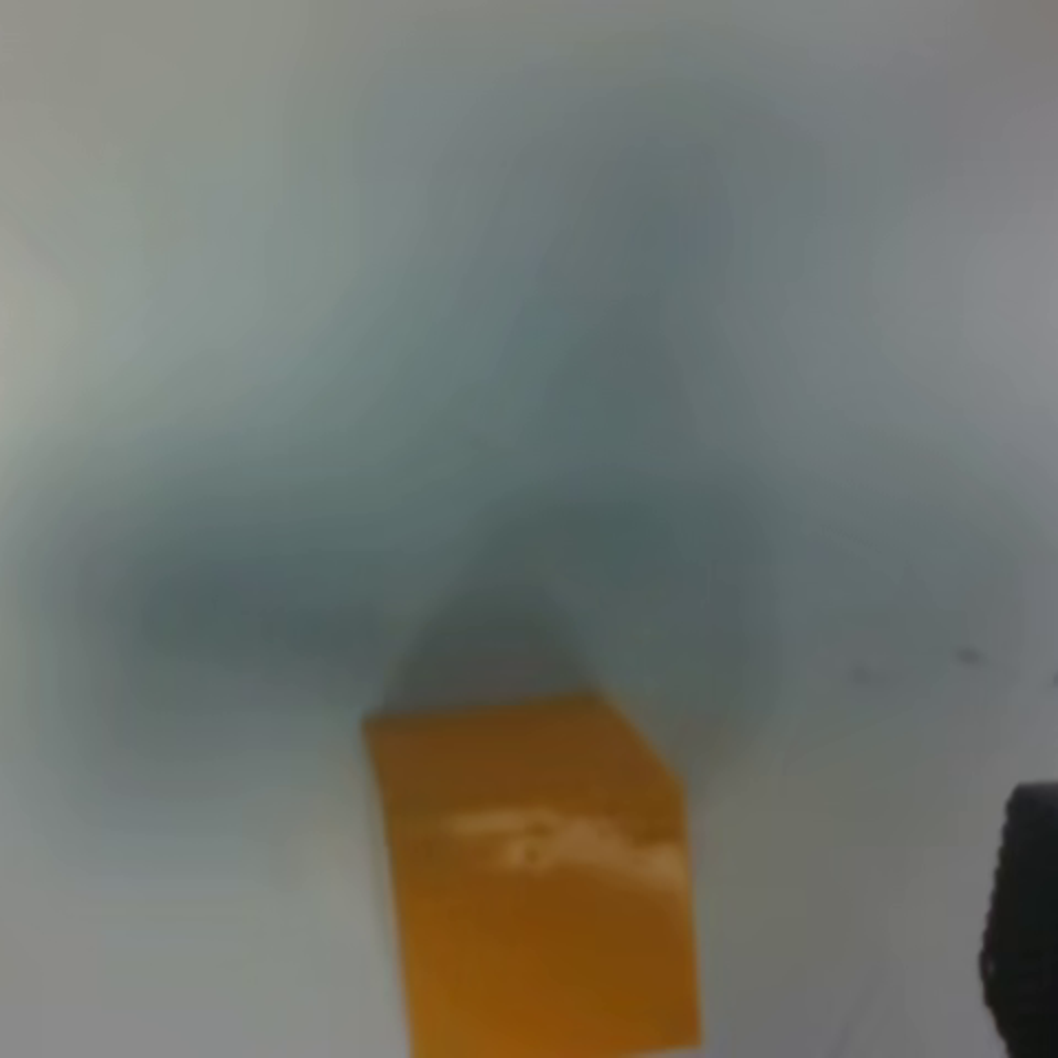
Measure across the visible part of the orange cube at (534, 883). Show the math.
True size ≈ 3.9 cm
Opposite edges: (395, 898), (689, 867)
Size in the image = √((689 − 395)² + (898 − 867)²) = 296 px
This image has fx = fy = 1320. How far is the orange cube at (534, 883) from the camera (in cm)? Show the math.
Depth = focal length × true size / size in the image = 1320 × 3.9 / 296 = 17.4 cm
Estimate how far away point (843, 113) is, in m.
0.206
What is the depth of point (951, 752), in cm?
22.1
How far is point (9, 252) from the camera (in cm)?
19.4
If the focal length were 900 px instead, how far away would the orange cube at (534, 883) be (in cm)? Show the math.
Depth = focal length × true size / size in the image = 900 × 3.9 / 296 = 11.9 cm
